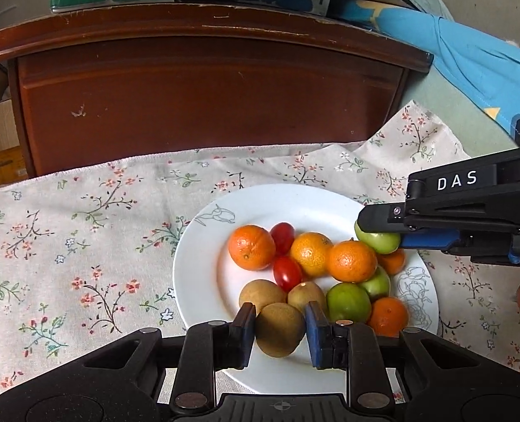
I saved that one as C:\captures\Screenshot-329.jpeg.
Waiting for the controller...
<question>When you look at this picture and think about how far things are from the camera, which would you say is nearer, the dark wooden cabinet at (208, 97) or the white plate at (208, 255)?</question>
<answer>the white plate</answer>
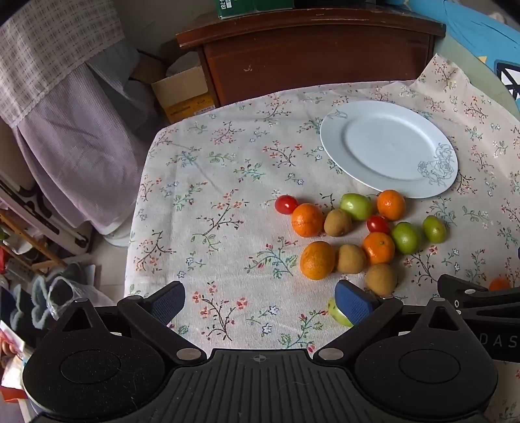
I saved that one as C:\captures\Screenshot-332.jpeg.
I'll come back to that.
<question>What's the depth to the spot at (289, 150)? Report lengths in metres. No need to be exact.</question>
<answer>0.32 m</answer>
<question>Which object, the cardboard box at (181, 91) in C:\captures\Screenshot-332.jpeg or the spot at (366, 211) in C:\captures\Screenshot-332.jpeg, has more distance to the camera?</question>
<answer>the cardboard box at (181, 91) in C:\captures\Screenshot-332.jpeg</answer>
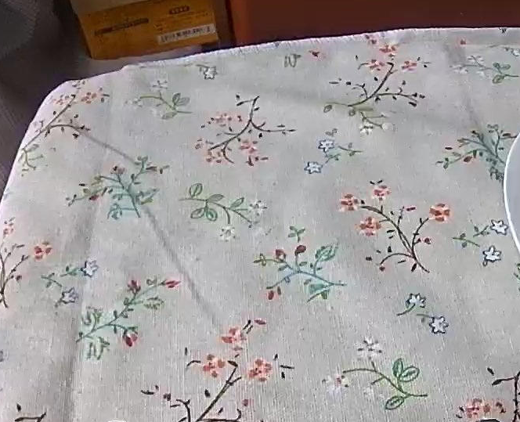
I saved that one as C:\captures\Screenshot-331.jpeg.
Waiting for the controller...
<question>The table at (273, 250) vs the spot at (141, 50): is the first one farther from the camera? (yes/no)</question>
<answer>no</answer>
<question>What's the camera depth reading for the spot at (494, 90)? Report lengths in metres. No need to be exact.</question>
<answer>0.33 m</answer>
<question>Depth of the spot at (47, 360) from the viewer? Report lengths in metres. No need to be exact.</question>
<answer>0.25 m</answer>
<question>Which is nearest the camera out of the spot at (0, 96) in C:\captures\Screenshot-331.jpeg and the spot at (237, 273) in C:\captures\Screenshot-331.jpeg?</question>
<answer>the spot at (237, 273) in C:\captures\Screenshot-331.jpeg</answer>
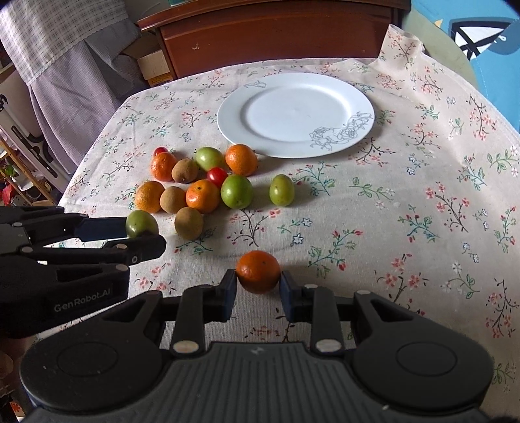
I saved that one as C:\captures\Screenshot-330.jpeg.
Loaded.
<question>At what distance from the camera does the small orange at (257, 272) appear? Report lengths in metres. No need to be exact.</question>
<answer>0.14 m</answer>
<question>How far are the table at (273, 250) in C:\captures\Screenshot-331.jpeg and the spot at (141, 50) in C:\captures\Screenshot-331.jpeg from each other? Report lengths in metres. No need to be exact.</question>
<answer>0.33 m</answer>
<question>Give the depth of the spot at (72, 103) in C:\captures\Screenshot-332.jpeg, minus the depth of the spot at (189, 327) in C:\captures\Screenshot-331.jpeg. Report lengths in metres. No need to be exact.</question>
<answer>0.08 m</answer>
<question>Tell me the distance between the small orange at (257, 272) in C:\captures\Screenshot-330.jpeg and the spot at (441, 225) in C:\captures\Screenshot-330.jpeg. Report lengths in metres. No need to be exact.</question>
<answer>0.18 m</answer>
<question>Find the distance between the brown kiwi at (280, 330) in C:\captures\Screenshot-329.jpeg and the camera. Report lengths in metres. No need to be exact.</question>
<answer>0.13 m</answer>
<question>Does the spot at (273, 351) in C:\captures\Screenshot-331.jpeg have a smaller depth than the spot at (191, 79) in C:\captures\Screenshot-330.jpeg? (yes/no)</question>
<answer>yes</answer>
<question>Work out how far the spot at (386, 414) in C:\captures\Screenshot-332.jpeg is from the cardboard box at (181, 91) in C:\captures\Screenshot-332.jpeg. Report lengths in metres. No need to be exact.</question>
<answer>0.59 m</answer>
